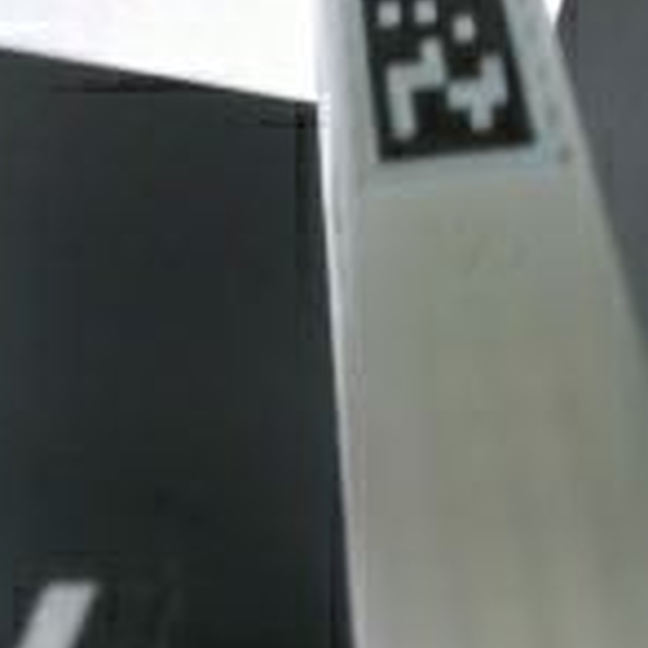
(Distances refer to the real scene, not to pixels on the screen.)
- distance the point at (x=275, y=570) to the point at (x=284, y=85): 18.8 cm
- estimated depth of the point at (x=284, y=85): 17.0 cm
- Distance (the point at (x=279, y=535), the point at (x=579, y=540)): 25.9 cm
- distance the point at (x=253, y=130) to the point at (x=562, y=231): 14.8 cm
- the point at (x=275, y=570) z-depth: 33.1 cm
- the point at (x=279, y=535) depth (from camera): 31.7 cm
- measured depth of the point at (x=55, y=262): 23.8 cm
- the point at (x=562, y=231) camera distance: 7.9 cm
